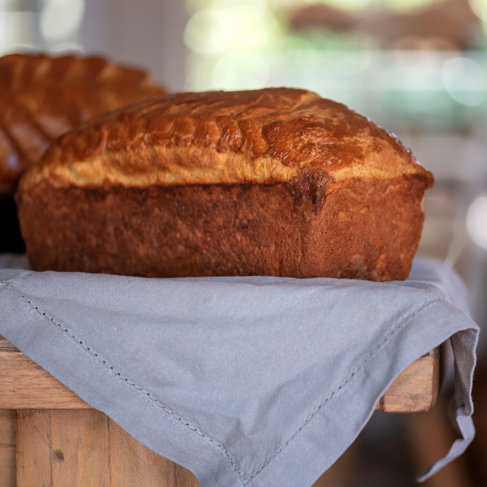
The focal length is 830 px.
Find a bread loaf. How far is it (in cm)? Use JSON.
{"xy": [227, 190], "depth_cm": 47.3}
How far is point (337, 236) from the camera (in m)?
0.449
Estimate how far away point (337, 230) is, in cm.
44.8
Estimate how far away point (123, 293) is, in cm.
42.0
